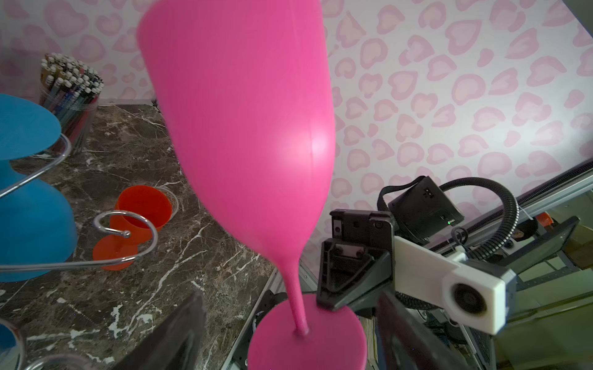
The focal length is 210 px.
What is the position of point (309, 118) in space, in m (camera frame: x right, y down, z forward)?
(0.009, -0.025, 0.084)

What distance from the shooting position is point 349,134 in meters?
0.66

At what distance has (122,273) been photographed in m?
0.42

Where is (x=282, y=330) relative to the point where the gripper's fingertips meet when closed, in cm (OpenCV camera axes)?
(-0.3, 3.8, 4.1)

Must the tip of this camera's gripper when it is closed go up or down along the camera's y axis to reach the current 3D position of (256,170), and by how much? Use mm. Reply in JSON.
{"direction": "up", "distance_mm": 56}

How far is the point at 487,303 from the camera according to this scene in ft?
0.46

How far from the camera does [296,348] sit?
4.84 inches

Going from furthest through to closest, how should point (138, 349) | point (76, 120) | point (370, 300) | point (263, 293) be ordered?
point (263, 293), point (76, 120), point (370, 300), point (138, 349)

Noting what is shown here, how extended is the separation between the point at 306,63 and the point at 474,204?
2.467 feet

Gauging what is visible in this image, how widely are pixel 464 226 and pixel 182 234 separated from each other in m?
0.80

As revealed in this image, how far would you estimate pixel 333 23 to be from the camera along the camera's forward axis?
579 mm

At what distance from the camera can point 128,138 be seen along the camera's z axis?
1.991ft

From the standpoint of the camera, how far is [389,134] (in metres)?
0.62

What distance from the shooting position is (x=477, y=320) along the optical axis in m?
0.15

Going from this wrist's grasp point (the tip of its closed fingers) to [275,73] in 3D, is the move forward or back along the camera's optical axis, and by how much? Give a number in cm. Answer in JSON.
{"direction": "back", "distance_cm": 2.0}

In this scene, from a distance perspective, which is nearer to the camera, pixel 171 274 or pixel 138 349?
pixel 138 349

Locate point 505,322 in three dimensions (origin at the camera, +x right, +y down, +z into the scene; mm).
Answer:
(152, 89, 145)

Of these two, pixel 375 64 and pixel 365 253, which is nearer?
pixel 365 253

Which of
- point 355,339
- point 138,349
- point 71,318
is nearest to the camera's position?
point 138,349

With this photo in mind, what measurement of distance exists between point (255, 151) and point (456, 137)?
0.69m

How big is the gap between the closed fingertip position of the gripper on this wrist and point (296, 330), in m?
0.05

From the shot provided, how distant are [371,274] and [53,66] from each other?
0.59m

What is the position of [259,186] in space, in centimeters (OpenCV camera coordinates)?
(-1.2, 0.1, 8.7)

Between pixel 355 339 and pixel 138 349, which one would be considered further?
pixel 355 339

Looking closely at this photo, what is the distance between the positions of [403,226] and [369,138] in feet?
1.44

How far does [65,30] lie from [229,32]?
0.68 metres

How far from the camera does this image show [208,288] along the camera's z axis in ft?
1.72
